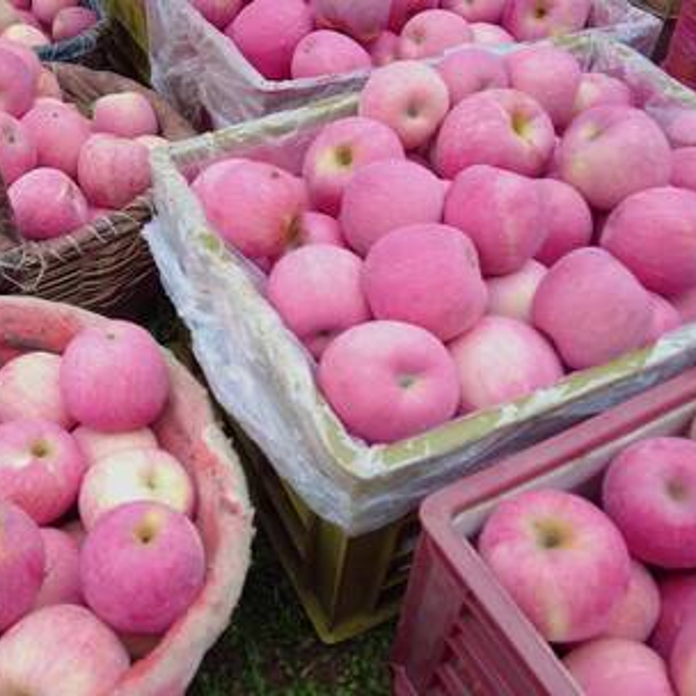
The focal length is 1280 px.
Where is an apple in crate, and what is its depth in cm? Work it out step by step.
Pixel: (557, 562)
Edge pixels: (504, 500), (607, 621)
Size in pixels = √((607 - 504)² + (621 - 500)²) = 159 px
True size ≈ 8.1 cm
Depth = focal length × true size / size in pixels = 1280 × 8.1 / 159 = 65.2 cm
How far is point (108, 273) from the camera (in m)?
1.000
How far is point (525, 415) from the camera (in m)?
0.725
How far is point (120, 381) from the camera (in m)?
0.781
